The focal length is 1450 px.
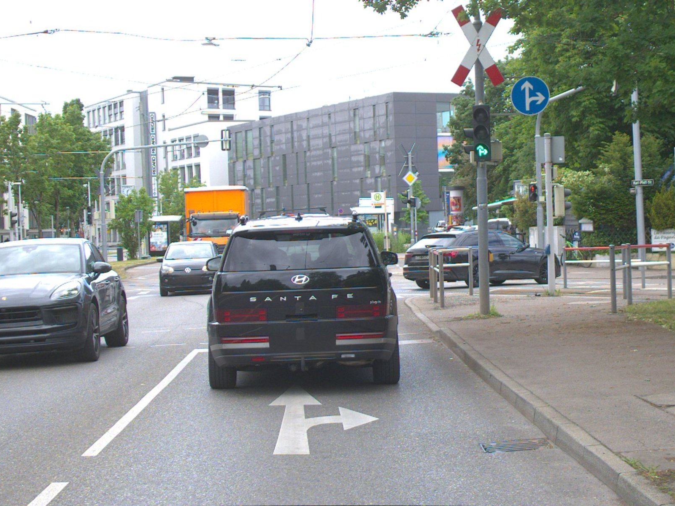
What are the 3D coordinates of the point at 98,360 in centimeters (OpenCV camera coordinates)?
(-304, 136, 1839)

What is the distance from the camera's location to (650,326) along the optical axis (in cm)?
1764

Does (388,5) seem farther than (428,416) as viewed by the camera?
Yes

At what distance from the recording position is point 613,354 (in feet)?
48.7

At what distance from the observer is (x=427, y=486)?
8.87 metres

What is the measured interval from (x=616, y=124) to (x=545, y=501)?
4966 cm

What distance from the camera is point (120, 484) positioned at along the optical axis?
9.00m

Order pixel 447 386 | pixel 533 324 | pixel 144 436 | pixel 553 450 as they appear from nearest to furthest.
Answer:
1. pixel 553 450
2. pixel 144 436
3. pixel 447 386
4. pixel 533 324

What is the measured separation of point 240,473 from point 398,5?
11.9 m

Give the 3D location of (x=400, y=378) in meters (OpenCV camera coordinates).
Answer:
(0.59, 1.16, 13.54)

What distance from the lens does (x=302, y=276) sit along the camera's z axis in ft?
43.0

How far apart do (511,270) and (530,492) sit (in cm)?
2793

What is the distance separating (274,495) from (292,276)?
4.60m

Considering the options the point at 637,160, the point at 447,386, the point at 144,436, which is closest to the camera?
the point at 144,436

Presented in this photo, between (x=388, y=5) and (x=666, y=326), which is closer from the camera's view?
(x=666, y=326)

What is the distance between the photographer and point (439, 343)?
18.7m

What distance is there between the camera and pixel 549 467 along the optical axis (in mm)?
9437

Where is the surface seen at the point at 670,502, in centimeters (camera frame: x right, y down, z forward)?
(173, 129, 753)

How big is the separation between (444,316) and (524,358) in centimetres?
791

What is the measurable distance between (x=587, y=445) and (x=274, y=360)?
14.0 feet

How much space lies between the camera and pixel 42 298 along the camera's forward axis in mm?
17954

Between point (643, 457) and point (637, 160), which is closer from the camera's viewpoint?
point (643, 457)

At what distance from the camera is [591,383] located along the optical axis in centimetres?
1274
